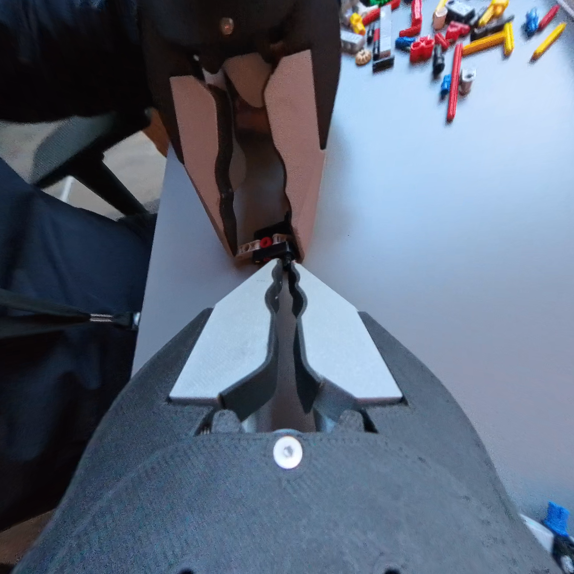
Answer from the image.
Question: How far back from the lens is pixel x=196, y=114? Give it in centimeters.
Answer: 13

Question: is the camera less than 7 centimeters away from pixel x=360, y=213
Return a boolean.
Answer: False

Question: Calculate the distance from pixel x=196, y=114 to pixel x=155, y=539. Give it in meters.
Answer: 0.16

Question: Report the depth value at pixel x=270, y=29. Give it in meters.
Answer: 0.11

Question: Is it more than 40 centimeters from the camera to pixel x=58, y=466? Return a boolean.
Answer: False

